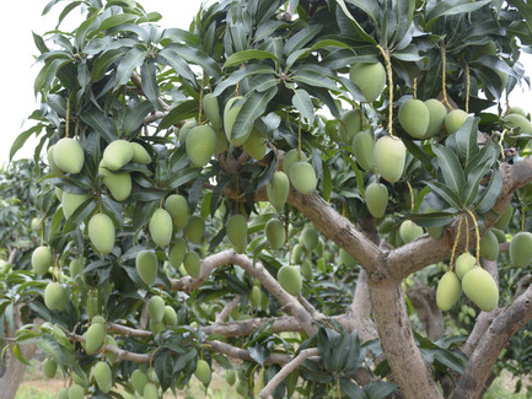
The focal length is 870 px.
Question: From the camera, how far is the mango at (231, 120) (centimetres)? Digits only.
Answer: 190

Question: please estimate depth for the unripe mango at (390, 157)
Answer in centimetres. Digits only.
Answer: 194

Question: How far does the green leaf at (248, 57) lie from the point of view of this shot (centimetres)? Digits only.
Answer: 187

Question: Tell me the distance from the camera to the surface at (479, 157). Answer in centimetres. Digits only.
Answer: 201

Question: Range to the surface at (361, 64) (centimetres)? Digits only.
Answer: 193

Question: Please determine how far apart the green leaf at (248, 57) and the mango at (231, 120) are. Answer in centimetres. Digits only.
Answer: 14

